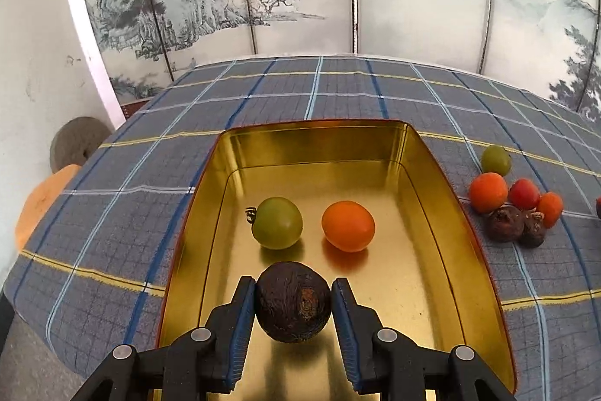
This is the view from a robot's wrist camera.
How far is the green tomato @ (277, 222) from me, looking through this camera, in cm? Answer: Roughly 17.7 cm.
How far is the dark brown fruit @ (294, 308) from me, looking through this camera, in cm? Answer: Roughly 10.5 cm.
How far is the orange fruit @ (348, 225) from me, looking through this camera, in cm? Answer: Roughly 17.4 cm.
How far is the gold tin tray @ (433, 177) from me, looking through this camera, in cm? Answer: Roughly 18.2 cm.
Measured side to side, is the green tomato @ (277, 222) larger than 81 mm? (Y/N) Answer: N.
